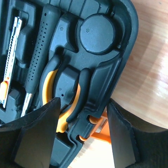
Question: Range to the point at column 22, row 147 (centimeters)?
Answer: 6.8

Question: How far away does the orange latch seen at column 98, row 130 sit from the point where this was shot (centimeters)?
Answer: 16.5

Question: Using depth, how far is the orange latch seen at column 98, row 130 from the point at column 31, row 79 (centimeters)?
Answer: 10.1

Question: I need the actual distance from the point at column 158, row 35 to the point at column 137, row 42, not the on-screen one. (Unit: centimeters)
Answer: 1.9

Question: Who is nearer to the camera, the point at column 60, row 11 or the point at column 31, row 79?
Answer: point at column 60, row 11

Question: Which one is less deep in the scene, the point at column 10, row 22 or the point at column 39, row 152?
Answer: point at column 39, row 152

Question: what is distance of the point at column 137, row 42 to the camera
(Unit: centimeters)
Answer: 13.2

